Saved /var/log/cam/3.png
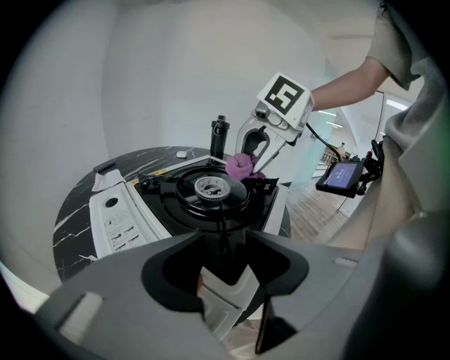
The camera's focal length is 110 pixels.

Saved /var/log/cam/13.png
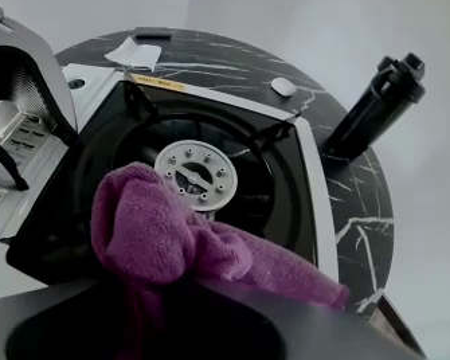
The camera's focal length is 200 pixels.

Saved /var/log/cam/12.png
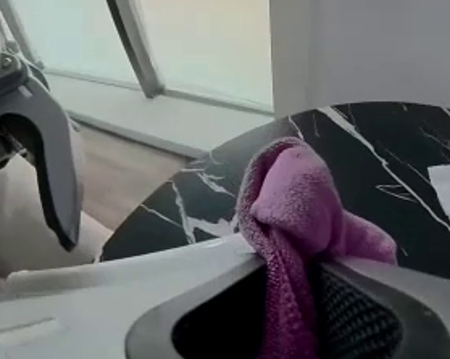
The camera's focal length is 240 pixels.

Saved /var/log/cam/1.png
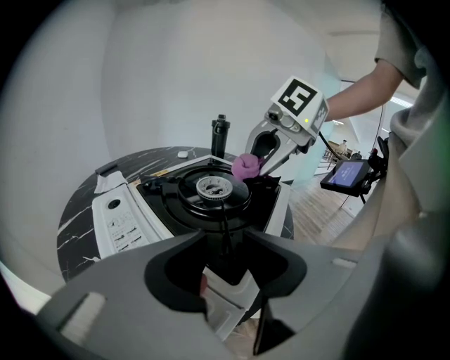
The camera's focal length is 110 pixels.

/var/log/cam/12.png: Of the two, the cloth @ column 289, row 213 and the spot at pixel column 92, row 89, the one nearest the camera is the cloth @ column 289, row 213.
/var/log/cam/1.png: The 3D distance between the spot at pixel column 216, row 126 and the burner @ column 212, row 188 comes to 35.2 cm.
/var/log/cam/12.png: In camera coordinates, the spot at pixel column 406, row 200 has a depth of 22.2 cm.
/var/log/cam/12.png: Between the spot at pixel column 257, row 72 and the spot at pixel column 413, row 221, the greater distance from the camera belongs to the spot at pixel column 257, row 72.
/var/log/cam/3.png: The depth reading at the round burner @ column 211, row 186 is 20.7 cm.
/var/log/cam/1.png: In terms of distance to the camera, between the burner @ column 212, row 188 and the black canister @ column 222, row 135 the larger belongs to the black canister.
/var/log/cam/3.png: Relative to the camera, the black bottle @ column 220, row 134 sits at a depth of 46.6 cm.
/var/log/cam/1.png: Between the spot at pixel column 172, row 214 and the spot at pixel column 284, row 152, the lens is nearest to the spot at pixel column 172, row 214.
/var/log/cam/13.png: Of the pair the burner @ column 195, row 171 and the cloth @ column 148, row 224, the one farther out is the burner.
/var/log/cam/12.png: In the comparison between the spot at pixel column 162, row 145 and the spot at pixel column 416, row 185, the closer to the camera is the spot at pixel column 416, row 185.
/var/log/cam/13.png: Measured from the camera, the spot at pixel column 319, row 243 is 17.1 cm away.
